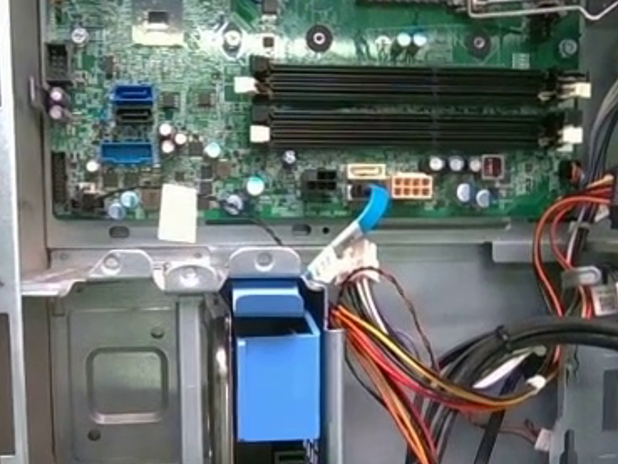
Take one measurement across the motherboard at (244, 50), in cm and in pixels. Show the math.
Actual size ≈ 24.7 cm
Edge pixels: (44, 50), (576, 50)
Apparent size = 576 − 44 = 532 px
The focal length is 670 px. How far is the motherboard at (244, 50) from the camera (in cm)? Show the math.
Depth = focal length × actual size ÷ apparent size = 670 × 24.7 ÷ 532 = 31.1 cm
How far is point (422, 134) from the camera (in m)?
0.31
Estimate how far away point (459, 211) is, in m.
0.32
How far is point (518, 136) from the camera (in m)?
0.31
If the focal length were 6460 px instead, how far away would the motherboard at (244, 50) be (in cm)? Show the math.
Depth = focal length × actual size ÷ apparent size = 6460 × 24.7 ÷ 532 = 299.9 cm
